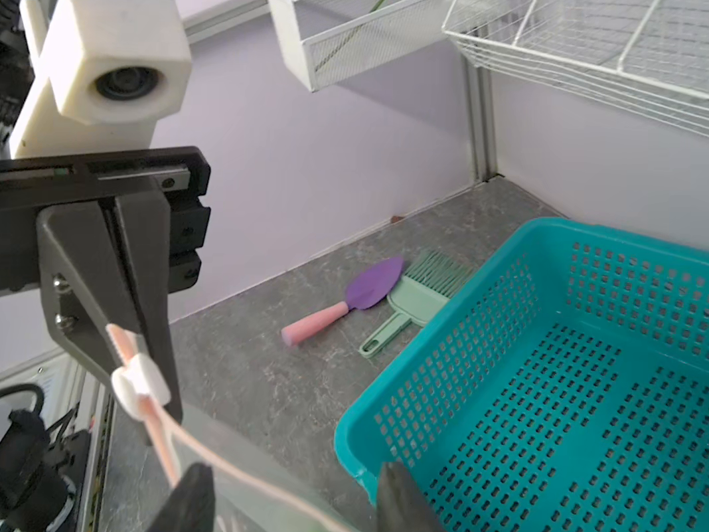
[request] Find the distance between the spot at (457, 513) and the camera. Report lengths in cm. Number only.
[reply] 43
[request] which is nearer, the spot at (682, 377) or the spot at (629, 207)
[reply] spot at (682, 377)
[request] Is it more than 30 cm from the camera to the spot at (299, 287)?
[reply] yep
[request] Where along the depth axis is the spot at (399, 428), counting from the camera, in cm? Number only.
[reply] 44
